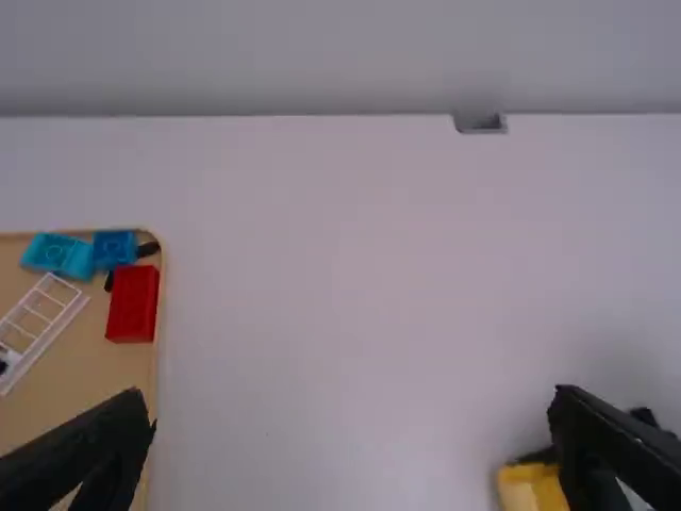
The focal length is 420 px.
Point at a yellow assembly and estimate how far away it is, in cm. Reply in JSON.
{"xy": [532, 488], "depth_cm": 30.3}
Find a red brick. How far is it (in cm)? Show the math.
Location: (133, 305)
Opposite edges: (129, 342), (136, 264)
Size in pixels = sqrt((136 - 129)**2 + (342 - 264)**2) = 78 px
Real size ~ 6.7 cm
Depth = focal length * real size / size in pixels = 420 * 6.7 / 78 = 36.1 cm
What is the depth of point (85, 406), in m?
0.332
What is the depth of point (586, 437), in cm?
8.0
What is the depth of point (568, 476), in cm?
8.8
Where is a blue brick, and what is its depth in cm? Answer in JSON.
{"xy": [114, 247], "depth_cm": 37.0}
